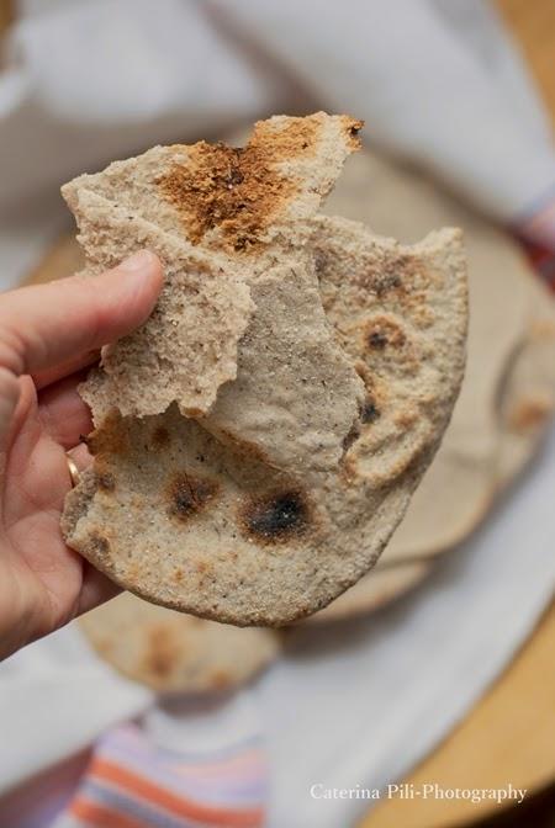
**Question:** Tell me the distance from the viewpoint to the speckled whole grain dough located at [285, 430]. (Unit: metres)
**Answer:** 0.415 metres

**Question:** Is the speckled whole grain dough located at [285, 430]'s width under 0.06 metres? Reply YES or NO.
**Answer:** NO

